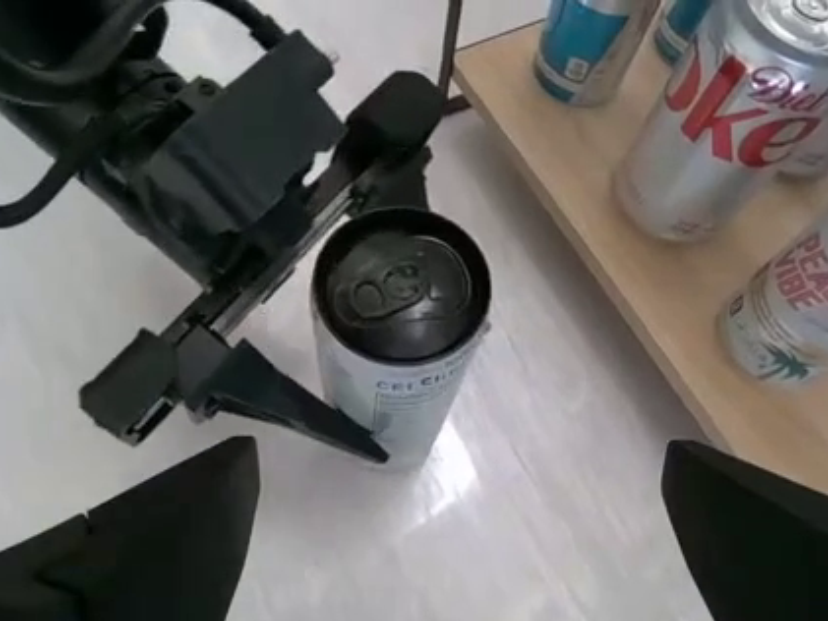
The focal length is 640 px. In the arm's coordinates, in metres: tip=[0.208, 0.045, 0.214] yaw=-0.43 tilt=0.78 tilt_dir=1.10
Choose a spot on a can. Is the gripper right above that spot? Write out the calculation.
Can: at (400, 329)
Spot straight below the gripper: (409, 574)
Error right in the image: about -0.011 m
Error up in the image: about 0.055 m
Image right, in the arm's axes = (cos(yaw), sin(yaw)) = (cos(-0.43), sin(-0.43)) = (0.909, -0.417)
Image up, in the arm's axes = (-sin(yaw), cos(yaw)) = (0.417, 0.909)
Move = error right * image right + error up * image up = -0.011 * (0.909, -0.417) + 0.055 * (0.417, 0.909) = (0.013, 0.055) m
Goal = tip + move = (0.208, 0.045) + (0.013, 0.055) = (0.221, 0.100) m
Length of the move = sqrt(0.013^2 + 0.055^2) = 0.057 m
Lined up (within 0.02 m)? 0.057 >= 0.02, so no
